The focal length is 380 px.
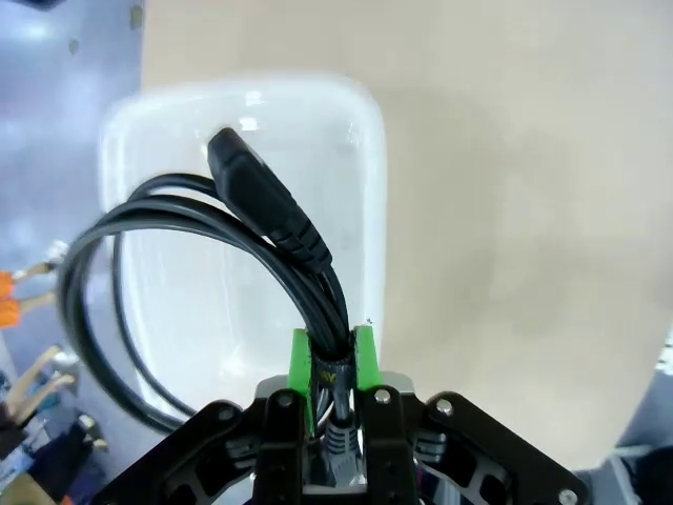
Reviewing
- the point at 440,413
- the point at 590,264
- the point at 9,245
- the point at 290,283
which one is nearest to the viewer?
the point at 440,413

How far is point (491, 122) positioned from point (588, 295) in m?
0.19

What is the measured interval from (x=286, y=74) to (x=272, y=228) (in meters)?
0.25

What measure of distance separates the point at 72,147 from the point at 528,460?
1.98 meters

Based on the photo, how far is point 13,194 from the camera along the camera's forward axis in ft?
5.48

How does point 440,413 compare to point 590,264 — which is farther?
point 590,264

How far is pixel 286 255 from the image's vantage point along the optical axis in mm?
123

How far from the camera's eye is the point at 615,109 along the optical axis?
0.25 m

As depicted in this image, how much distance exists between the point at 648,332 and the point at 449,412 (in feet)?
1.19

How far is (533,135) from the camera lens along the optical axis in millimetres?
278

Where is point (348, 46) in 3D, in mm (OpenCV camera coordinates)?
(11, -179, 288)

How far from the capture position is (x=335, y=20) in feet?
0.93

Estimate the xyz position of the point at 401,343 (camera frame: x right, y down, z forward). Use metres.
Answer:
(0.065, 0.084, 0.368)

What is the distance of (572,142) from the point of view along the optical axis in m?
0.27

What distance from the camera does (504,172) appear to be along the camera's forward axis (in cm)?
29.4

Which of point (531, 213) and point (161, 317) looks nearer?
point (531, 213)

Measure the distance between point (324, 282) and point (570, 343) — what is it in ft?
1.05

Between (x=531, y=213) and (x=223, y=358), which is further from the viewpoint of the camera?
(x=223, y=358)

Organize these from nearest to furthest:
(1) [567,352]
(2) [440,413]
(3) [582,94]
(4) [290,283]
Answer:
(2) [440,413] → (4) [290,283] → (3) [582,94] → (1) [567,352]

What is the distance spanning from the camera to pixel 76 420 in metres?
2.18

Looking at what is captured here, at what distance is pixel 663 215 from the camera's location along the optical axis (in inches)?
10.41

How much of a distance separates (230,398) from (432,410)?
1.170 ft

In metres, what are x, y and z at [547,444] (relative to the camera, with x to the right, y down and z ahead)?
(0.254, 0.222, 0.370)
